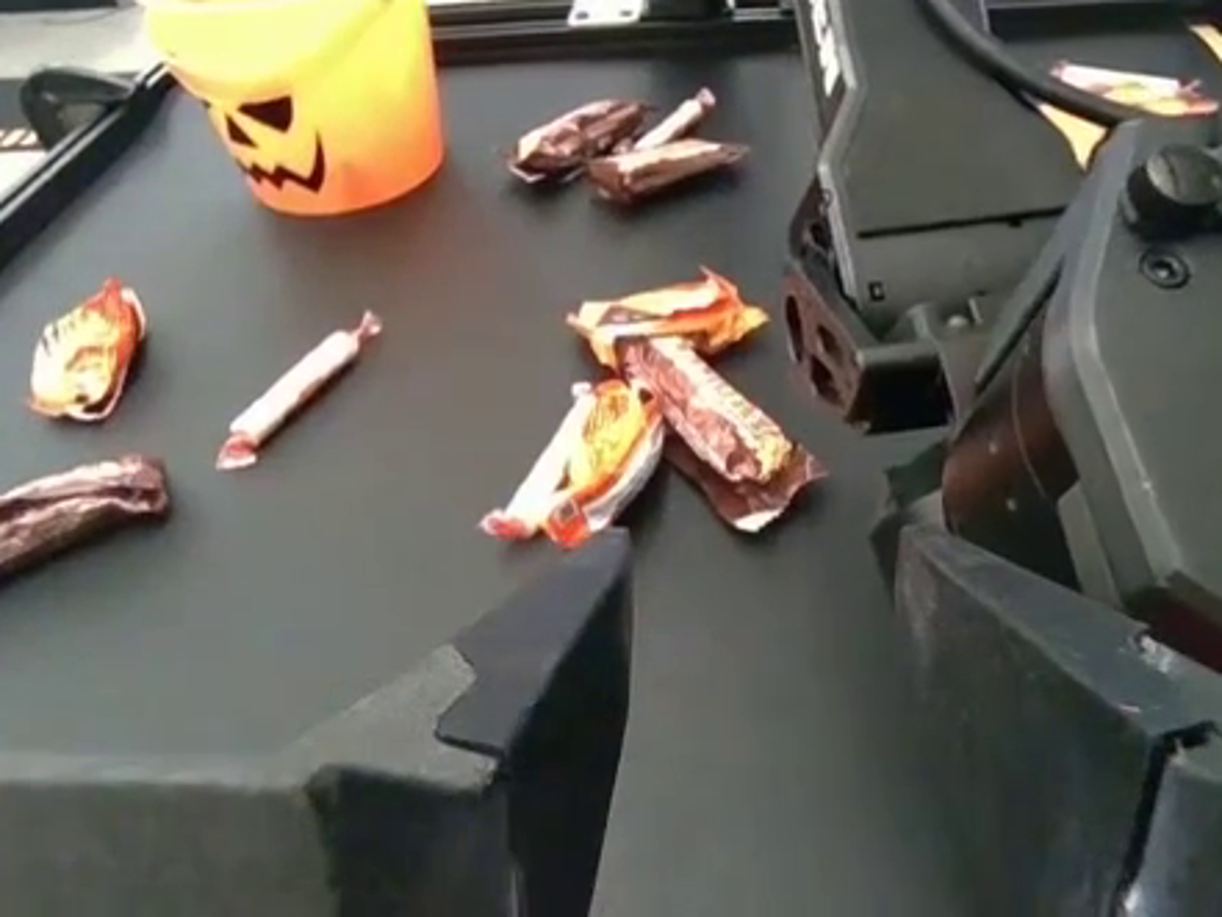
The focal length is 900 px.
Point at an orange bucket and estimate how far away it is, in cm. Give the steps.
Pixel: (297, 59)
Edges: (186, 91), (434, 47)
Size in the image = √((434 − 186)² + (91 − 47)²) = 252 px
Actual size ≈ 12.5 cm
Depth = focal length × actual size ÷ size in the image = 900 × 12.5 ÷ 252 = 44.6 cm
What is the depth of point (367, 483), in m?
0.341
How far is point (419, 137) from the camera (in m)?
0.496
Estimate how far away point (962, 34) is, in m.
0.218
